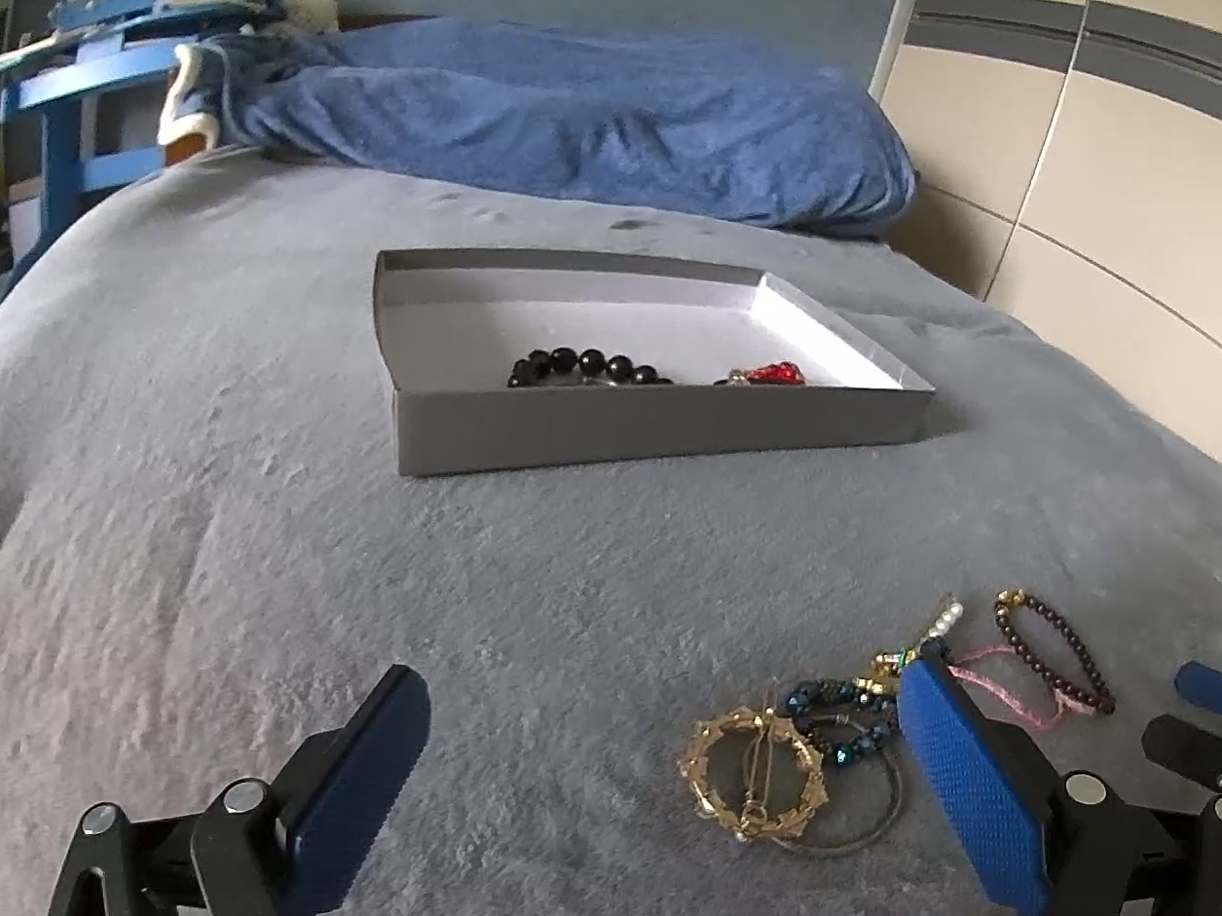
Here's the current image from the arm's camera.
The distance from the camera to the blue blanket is ninety-five centimetres.
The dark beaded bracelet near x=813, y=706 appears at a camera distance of seventeen centimetres.
